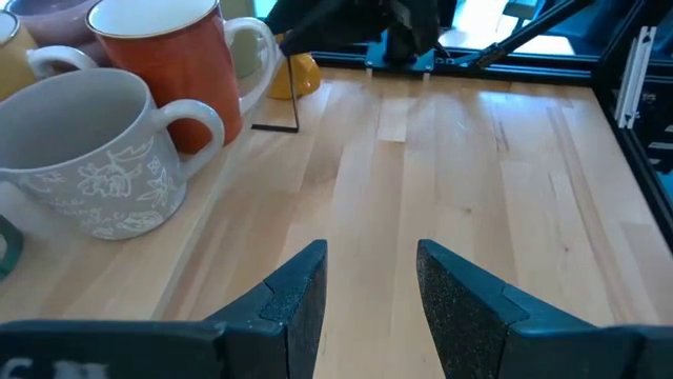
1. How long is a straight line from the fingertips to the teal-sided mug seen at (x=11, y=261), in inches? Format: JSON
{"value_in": 11.7}
